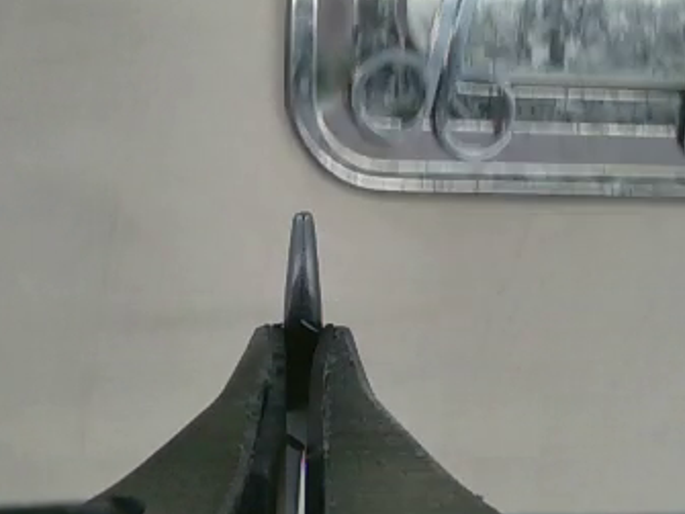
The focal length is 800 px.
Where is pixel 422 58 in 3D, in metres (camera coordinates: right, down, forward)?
(0.026, -0.064, 0.252)

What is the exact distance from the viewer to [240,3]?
0.798ft

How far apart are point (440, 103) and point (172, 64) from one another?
8.6 centimetres

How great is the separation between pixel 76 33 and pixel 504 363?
18.3 cm

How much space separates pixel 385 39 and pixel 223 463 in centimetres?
18.8

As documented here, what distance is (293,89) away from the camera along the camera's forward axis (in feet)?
0.826

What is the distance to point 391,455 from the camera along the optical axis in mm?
88

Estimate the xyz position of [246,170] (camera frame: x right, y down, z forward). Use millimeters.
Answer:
(-31, -28, 261)

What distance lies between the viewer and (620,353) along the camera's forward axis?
0.956 feet

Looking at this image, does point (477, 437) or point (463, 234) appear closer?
point (463, 234)

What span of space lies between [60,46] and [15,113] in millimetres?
26

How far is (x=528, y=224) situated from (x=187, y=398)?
0.134 meters

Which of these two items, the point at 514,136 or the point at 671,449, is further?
the point at 671,449

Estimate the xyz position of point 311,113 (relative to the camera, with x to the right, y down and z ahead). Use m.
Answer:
(-0.010, -0.046, 0.255)

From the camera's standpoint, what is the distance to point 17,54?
244 mm

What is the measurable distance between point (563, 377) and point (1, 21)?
0.739ft

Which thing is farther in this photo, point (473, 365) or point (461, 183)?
point (473, 365)

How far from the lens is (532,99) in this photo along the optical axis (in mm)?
258

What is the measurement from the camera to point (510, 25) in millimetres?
250

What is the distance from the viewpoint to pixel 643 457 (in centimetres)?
30.7

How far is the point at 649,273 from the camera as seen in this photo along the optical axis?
11.10 inches
